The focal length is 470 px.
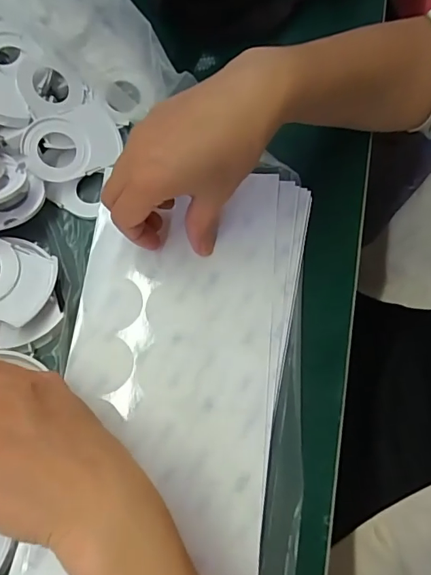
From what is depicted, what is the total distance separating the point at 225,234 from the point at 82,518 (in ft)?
0.679

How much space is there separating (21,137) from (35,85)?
0.147 feet

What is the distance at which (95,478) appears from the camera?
22.5 centimetres

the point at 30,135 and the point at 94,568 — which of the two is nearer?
the point at 94,568

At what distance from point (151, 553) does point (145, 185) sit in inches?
7.56

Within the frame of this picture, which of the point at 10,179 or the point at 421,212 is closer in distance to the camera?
the point at 10,179

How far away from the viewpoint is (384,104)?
331 mm

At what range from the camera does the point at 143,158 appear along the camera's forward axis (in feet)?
0.883

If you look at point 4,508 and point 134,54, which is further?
point 134,54

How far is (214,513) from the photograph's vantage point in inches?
11.07

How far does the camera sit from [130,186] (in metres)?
0.282

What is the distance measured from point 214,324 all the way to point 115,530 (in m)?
0.144

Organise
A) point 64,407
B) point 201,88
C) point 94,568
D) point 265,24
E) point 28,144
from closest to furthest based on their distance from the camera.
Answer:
point 94,568 < point 64,407 < point 201,88 < point 28,144 < point 265,24

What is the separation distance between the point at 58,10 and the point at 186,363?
308 millimetres

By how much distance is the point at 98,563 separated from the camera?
0.677ft

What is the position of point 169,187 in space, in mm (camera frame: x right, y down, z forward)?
(-28, -60, 277)

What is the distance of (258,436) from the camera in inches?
11.63

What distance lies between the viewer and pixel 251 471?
0.289 m

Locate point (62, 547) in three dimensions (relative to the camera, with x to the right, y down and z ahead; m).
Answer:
(-0.069, 0.116, 0.210)

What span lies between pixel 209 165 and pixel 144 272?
0.330ft

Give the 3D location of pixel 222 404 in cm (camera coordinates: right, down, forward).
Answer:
(0.4, 7.4, 30.2)

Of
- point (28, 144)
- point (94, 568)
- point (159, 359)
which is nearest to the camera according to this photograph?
point (94, 568)

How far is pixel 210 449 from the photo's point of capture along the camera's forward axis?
0.966 ft
